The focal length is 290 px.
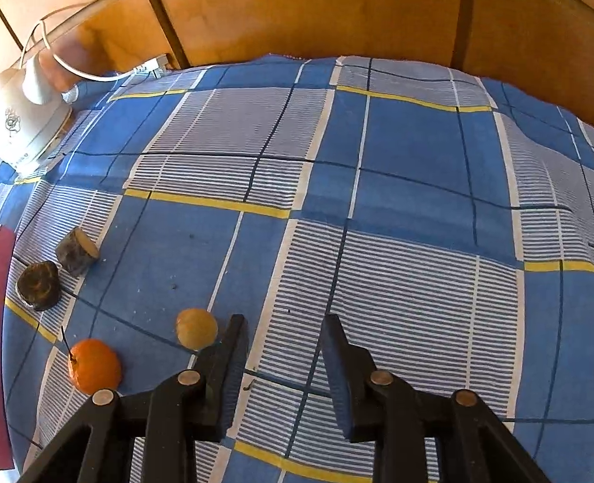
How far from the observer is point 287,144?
23.3cm

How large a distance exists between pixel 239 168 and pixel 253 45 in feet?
0.728

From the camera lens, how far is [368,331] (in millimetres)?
161

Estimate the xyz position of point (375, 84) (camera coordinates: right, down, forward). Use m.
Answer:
(0.083, -0.163, 0.262)

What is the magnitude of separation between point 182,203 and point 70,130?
32.5 cm

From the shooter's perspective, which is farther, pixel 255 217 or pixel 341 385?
pixel 255 217

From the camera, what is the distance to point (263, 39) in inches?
12.21

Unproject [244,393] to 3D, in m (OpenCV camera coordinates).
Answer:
(-0.031, 0.090, 0.153)

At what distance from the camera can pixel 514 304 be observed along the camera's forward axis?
153 mm

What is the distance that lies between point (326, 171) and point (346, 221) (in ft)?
0.147

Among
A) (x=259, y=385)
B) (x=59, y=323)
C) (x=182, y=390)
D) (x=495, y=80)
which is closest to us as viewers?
(x=182, y=390)

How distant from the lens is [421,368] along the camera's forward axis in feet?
0.477

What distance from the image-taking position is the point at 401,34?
26.3 cm

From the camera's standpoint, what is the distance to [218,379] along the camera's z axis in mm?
77

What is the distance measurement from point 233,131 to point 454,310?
234 millimetres

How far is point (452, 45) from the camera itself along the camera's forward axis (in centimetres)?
25.3

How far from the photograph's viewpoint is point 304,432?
135 millimetres

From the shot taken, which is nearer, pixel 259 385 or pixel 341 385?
pixel 341 385

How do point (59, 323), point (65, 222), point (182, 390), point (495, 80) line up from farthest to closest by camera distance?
point (495, 80), point (65, 222), point (59, 323), point (182, 390)

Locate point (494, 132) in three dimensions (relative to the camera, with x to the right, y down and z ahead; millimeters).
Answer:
(183, -100, 207)

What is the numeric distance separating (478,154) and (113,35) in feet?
1.701

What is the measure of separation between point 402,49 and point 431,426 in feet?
1.220
